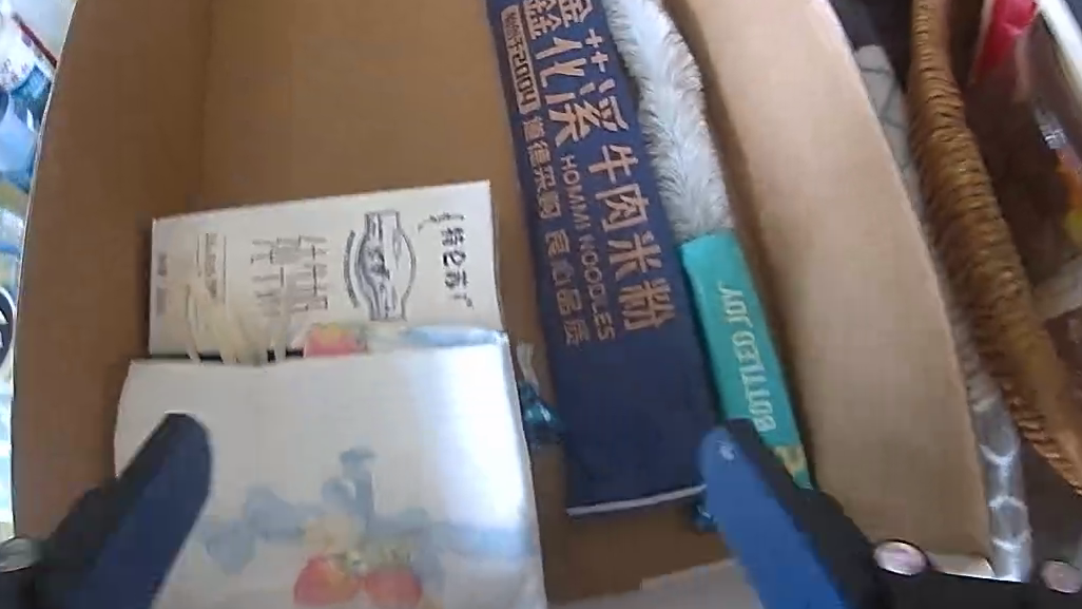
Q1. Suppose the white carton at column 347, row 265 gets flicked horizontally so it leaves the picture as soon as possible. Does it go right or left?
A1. left

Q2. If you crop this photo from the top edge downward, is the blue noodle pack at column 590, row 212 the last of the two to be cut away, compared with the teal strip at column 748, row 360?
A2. no

